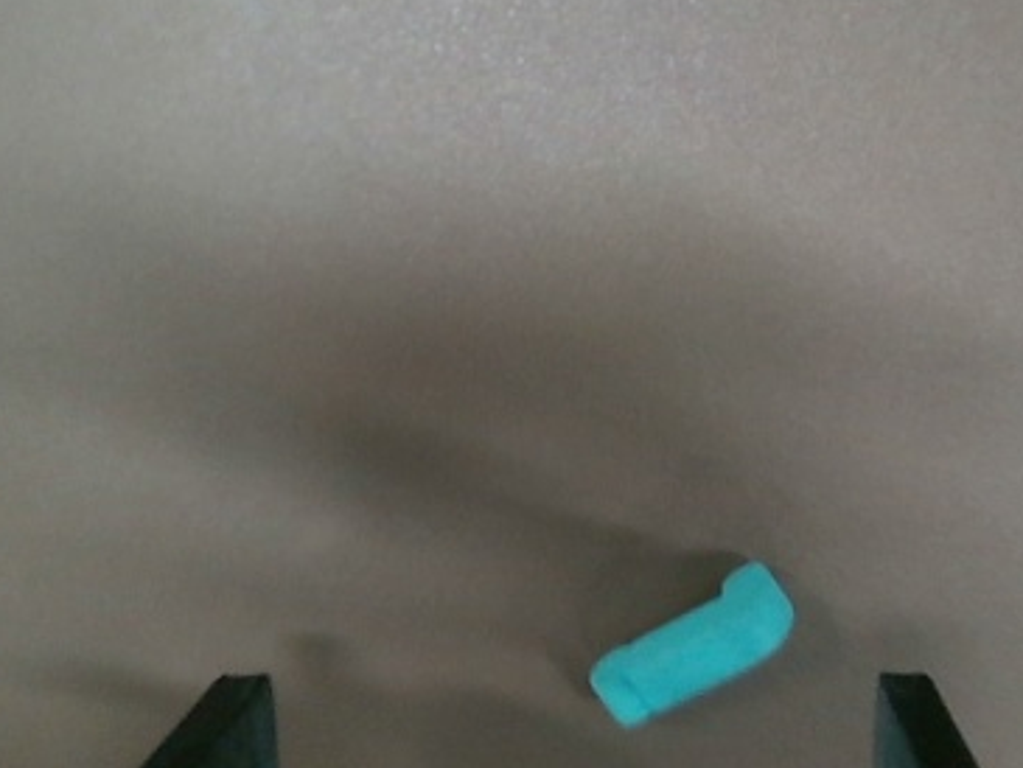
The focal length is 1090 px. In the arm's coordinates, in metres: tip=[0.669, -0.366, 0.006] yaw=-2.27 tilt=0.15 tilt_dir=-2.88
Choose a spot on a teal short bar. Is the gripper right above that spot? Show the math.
Teal short bar: at (693, 648)
Going straight down, the gripper lands at: (571, 660)
Offset right in the picture ≈ 0.018 m
Offset up in the picture ≈ 0.007 m
Picture right, in the arm's axes = (cos(yaw), sin(yaw)) = (cos(-2.27), sin(-2.27)) = (-0.644, -0.765)
Picture up, in the arm's axes = (-sin(yaw), cos(yaw)) = (0.765, -0.644)
Move = offset right × picture right + offset up × picture up = 0.018 × (-0.644, -0.765) + 0.007 × (0.765, -0.644) = (-0.006, -0.018) m
Goal = tip + move = (0.669, -0.366) + (-0.006, -0.018) = (0.663, -0.384) m
Length of the move = √((-0.006)² + (-0.018)²) = 0.019 m
Lined up (within 0.02 m)? 0.019 < 0.02, so yes
